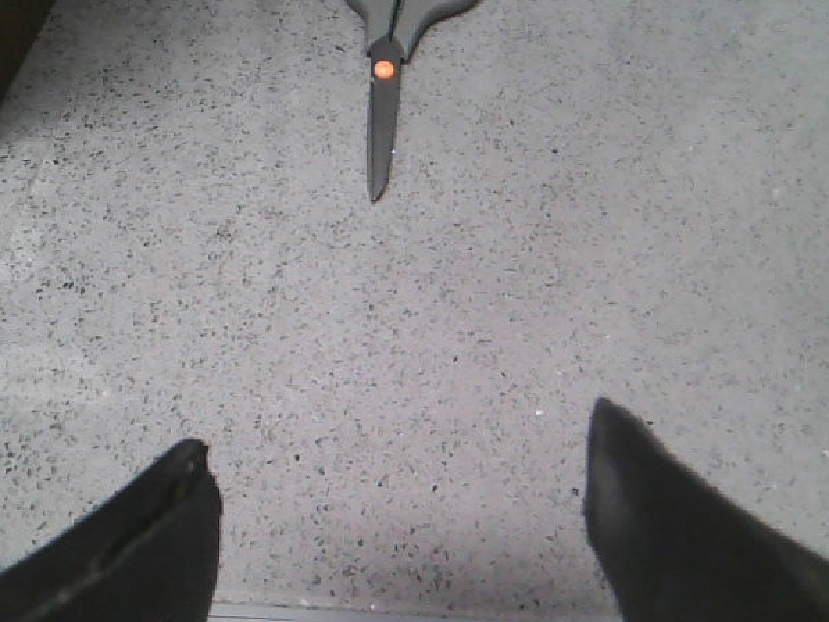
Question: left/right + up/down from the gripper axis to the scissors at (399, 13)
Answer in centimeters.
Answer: left by 0.2 and up by 8.4

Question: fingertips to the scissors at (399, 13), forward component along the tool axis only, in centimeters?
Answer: 30.8

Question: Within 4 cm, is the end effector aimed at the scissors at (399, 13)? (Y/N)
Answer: N

